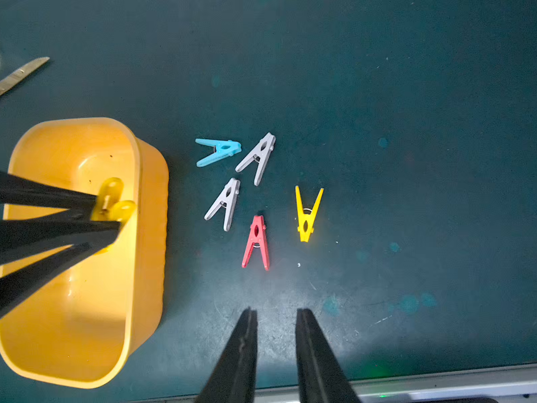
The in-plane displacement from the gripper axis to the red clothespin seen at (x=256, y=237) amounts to 0.6 inches to the left and 2.4 inches down.
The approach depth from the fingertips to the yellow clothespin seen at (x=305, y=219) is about 6.1 inches.
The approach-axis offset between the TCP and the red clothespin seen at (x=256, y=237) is 5.8 inches.
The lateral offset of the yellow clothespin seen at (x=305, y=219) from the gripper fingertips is 1.5 inches to the right.
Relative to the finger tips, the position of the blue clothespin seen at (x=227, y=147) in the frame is higher.
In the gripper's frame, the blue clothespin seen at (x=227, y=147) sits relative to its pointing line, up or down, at 0.7 inches up.
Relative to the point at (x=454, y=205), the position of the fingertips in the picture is lower.
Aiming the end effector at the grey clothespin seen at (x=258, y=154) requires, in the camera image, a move up.
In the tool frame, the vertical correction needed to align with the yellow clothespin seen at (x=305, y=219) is 1.7 inches down.
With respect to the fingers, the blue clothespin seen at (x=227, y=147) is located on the left.
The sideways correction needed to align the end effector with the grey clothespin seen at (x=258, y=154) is 0.6 inches to the left.
